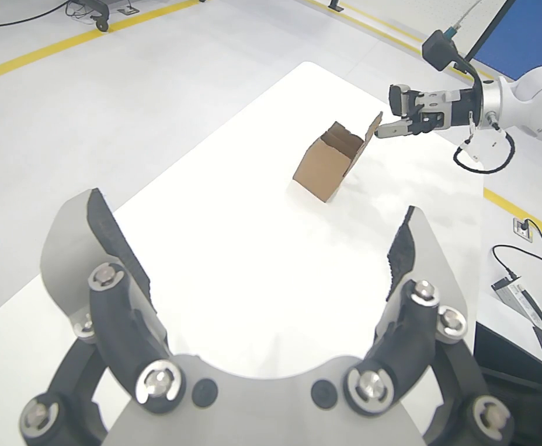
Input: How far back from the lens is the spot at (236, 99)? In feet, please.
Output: 5.2
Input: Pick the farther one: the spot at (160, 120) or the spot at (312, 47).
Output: spot at (312, 47)
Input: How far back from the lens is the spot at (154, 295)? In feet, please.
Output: 1.2
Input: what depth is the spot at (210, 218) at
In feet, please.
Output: 1.5
